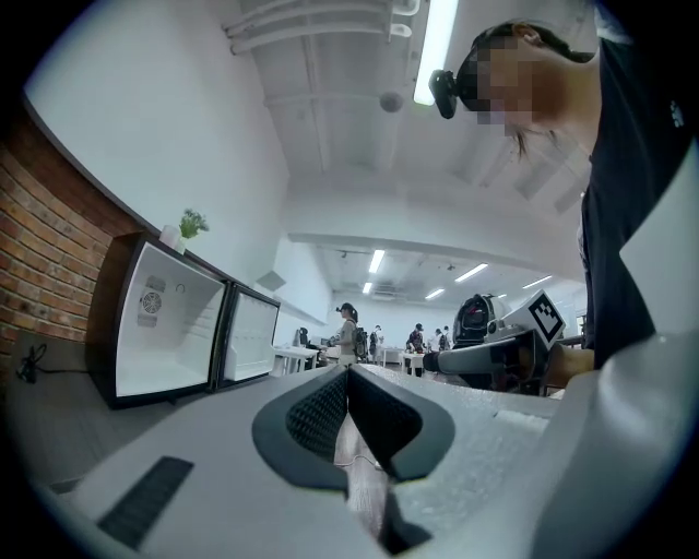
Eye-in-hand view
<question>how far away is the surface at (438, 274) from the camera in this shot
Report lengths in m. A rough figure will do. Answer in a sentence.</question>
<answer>It's roughly 4.4 metres from the lens.</answer>
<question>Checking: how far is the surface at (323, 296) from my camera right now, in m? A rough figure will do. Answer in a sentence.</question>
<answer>I'd estimate 5.0 metres.</answer>
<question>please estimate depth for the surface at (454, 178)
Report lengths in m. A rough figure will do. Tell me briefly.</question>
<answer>2.1 metres or so.</answer>
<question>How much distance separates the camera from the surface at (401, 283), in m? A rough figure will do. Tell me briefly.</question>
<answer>5.2 metres from the camera.</answer>
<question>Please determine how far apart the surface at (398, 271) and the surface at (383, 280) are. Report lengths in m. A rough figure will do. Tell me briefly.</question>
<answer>~0.7 metres</answer>
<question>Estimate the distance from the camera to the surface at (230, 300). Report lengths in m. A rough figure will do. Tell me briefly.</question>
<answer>Estimated at 0.6 metres.</answer>
